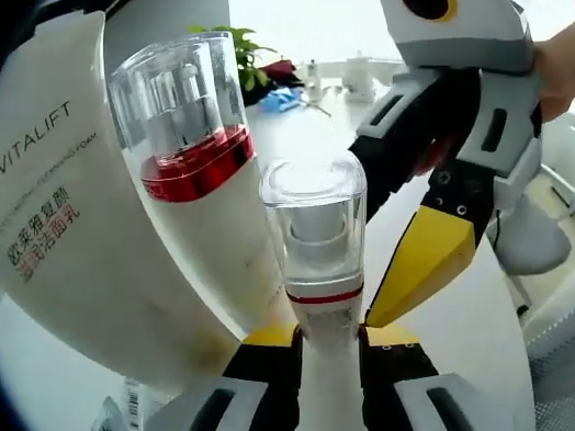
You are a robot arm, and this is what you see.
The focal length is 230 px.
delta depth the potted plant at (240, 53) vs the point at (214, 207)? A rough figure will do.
54 centimeters
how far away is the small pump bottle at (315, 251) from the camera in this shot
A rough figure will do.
6 centimeters
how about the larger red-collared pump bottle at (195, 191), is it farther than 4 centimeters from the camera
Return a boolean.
true
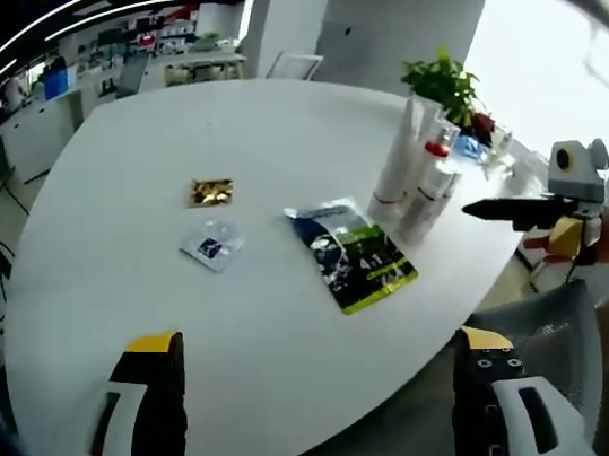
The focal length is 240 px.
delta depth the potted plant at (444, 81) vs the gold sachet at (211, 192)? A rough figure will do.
39 centimeters
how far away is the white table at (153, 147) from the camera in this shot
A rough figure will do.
40 centimeters
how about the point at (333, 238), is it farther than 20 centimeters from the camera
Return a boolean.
true
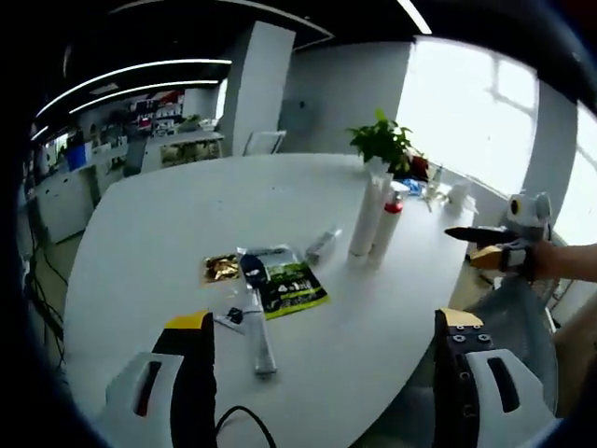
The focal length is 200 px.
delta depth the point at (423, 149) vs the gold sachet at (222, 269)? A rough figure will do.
164 centimeters
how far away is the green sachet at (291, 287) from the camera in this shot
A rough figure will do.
30 centimeters
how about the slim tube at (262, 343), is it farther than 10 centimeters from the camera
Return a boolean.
true
